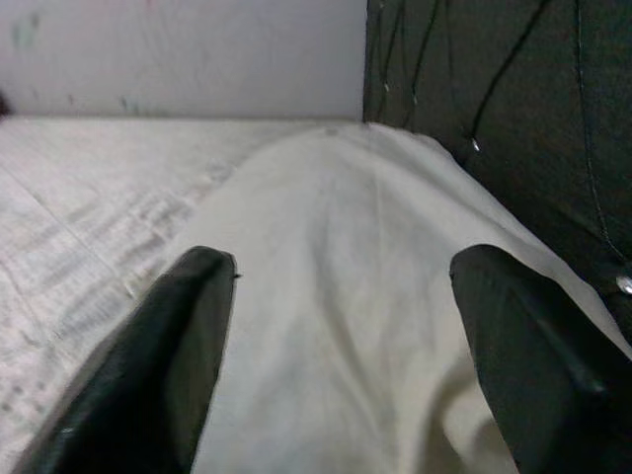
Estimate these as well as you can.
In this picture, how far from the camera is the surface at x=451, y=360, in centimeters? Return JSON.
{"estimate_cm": 16.4}
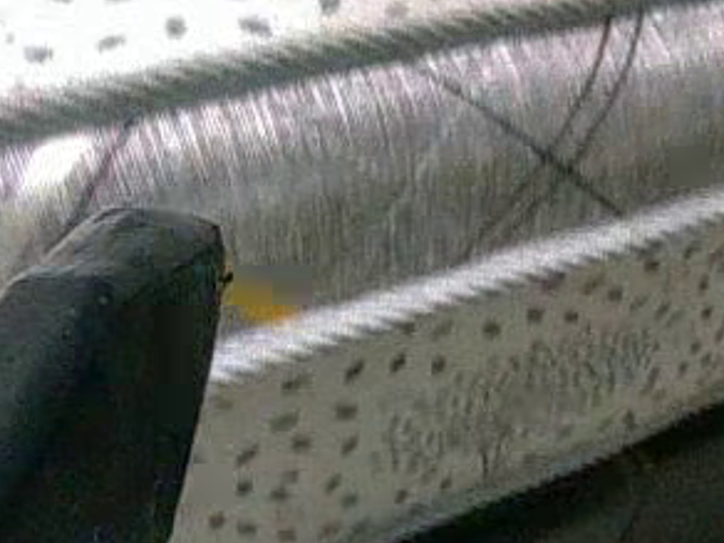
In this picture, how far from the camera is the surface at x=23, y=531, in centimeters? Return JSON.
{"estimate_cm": 6.6}
